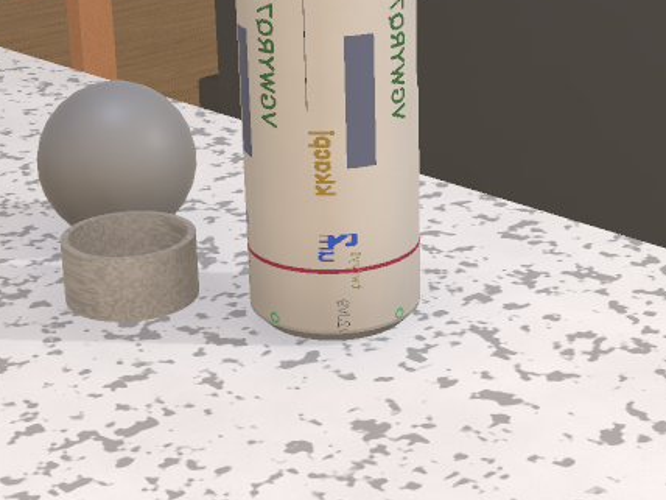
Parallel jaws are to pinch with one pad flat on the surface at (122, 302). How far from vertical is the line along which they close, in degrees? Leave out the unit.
90
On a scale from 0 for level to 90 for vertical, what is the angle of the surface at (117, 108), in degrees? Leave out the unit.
33
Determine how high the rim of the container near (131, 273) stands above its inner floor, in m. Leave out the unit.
0.016
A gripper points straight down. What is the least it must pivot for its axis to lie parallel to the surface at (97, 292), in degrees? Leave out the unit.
0
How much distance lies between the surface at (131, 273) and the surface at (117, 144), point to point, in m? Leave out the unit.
0.059
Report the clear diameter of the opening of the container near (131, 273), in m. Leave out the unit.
0.039
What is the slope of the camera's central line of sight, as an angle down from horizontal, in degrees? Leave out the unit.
22
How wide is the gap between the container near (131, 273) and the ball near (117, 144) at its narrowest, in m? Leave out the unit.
0.007
